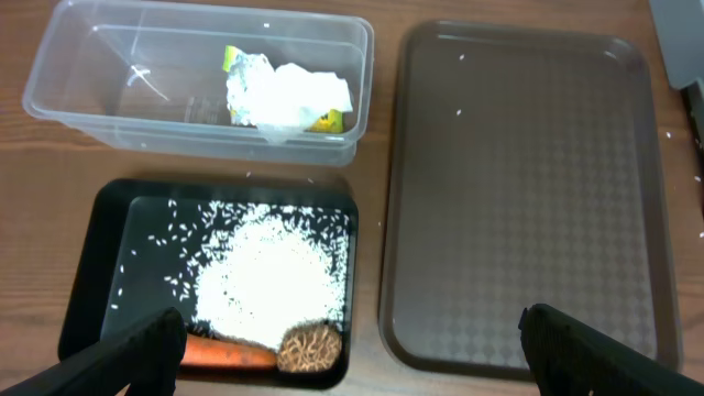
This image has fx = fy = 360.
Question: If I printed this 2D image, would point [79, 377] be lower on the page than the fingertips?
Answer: yes

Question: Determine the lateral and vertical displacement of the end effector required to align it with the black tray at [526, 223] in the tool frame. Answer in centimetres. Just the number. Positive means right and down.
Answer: (19.0, 12.7)

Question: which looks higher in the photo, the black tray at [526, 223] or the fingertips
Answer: the black tray at [526, 223]

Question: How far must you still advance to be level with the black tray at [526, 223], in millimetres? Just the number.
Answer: 273

